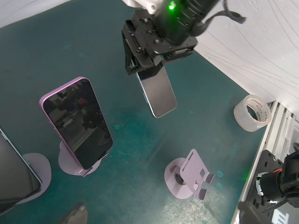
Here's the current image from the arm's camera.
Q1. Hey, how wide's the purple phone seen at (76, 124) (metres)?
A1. Somewhere near 0.072 metres.

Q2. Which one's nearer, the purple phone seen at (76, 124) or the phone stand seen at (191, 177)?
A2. The purple phone is the nearer one.

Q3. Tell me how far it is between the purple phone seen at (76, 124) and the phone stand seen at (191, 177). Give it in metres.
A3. The distance is about 0.215 metres.

